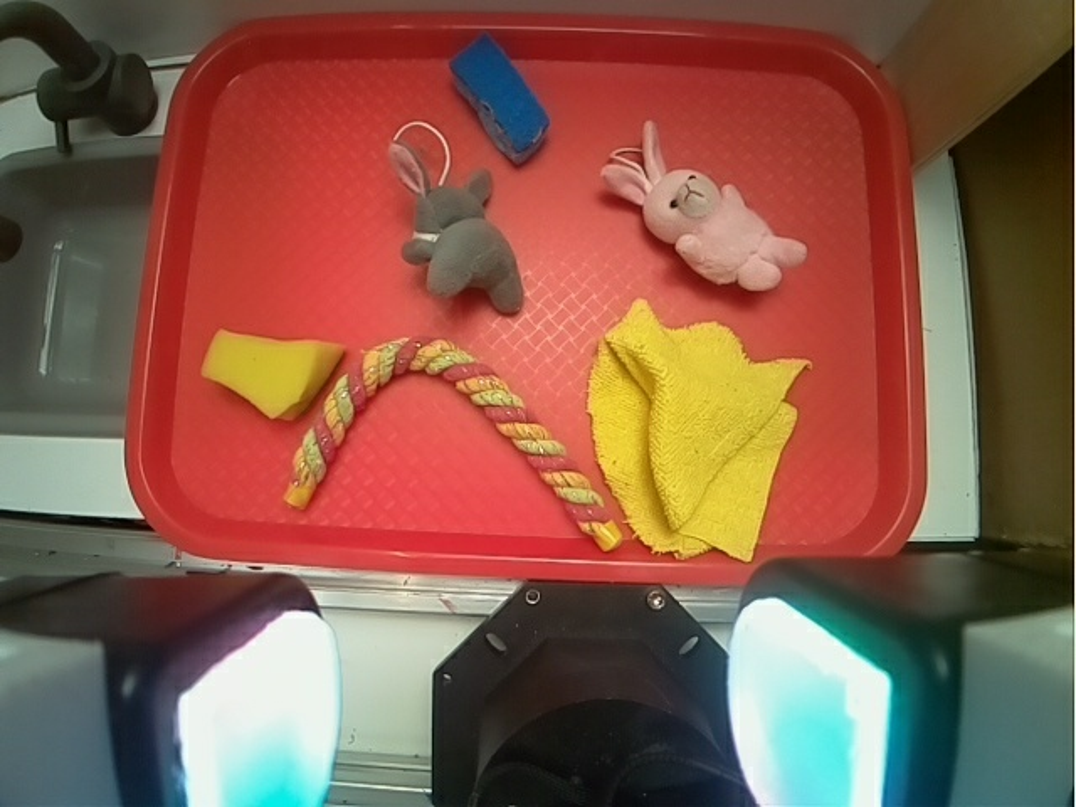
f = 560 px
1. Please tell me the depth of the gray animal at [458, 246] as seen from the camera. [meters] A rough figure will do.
0.25 m
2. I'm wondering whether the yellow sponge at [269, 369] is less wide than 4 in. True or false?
True
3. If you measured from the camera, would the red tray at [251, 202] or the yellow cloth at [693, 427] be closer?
The yellow cloth
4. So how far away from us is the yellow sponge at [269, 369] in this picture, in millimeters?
266 mm
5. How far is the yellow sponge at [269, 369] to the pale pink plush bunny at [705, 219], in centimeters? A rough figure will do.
22 cm
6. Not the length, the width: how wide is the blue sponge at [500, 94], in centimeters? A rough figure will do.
3 cm
